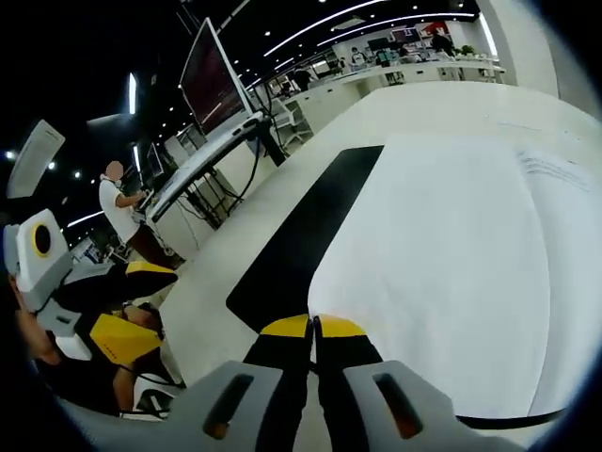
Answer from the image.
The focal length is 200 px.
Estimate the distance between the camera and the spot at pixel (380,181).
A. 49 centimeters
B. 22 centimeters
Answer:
B
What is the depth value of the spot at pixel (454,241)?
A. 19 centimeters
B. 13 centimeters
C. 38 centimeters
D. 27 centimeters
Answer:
B
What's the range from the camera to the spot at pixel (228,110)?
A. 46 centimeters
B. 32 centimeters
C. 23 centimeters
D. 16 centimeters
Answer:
B
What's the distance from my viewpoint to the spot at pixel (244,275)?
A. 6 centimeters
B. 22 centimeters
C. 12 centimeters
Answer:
B
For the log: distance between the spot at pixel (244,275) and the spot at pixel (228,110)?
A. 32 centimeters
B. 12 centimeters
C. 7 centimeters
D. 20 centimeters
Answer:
A
